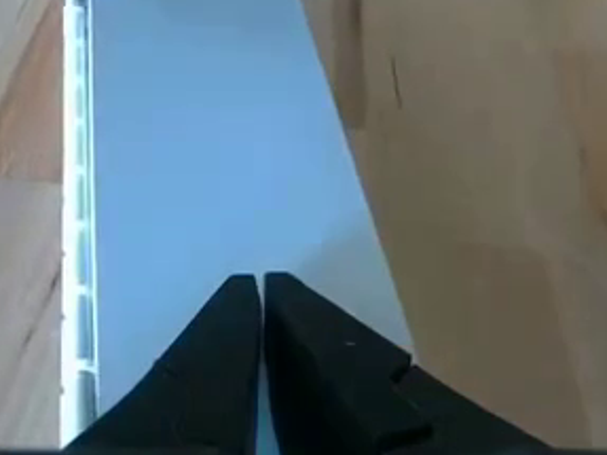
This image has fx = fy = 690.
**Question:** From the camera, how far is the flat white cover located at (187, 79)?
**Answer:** 13.4 centimeters

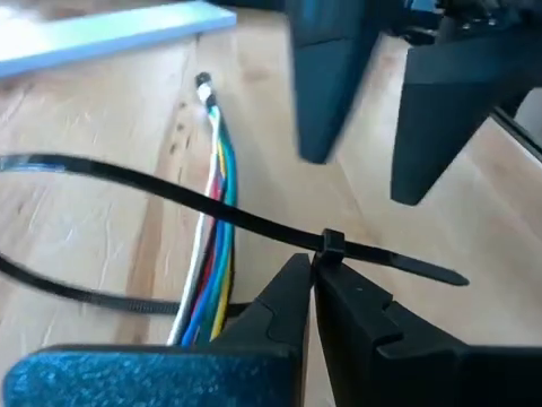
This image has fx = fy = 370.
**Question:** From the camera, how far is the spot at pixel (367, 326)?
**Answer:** 6.3 centimeters

